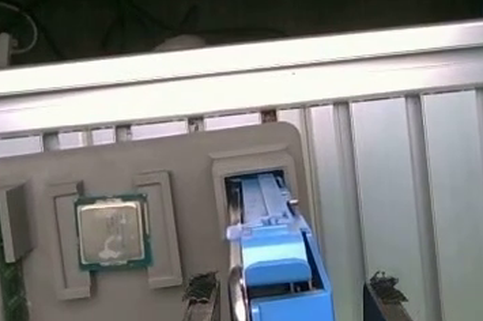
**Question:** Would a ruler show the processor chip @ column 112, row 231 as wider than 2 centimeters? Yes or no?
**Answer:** yes

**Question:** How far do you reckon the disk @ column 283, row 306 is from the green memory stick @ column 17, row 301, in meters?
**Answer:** Straight line: 0.193 meters.

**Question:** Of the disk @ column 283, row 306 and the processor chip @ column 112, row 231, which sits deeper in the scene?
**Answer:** Probably the processor chip.

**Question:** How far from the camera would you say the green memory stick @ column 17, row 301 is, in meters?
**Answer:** Roughly 0.271 meters from the viewpoint.

